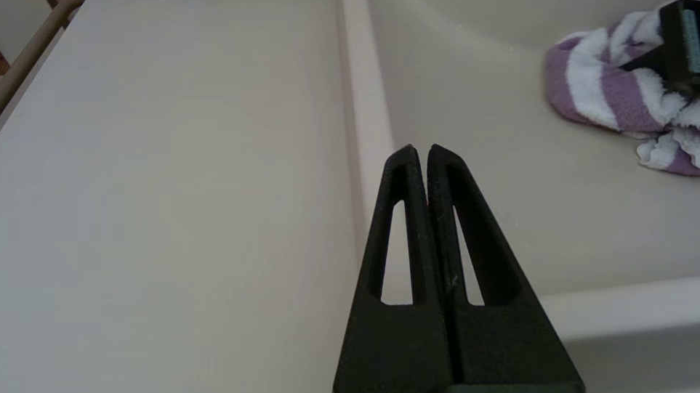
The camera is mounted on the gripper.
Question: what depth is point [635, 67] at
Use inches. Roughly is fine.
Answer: 13 in

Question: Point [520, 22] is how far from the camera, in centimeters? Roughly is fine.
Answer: 40 cm

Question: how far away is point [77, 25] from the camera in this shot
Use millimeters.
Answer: 411 mm

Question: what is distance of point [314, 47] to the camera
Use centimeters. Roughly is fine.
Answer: 36 cm

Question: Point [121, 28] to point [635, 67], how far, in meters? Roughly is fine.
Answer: 0.41 m

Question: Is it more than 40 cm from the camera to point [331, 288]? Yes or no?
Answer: no

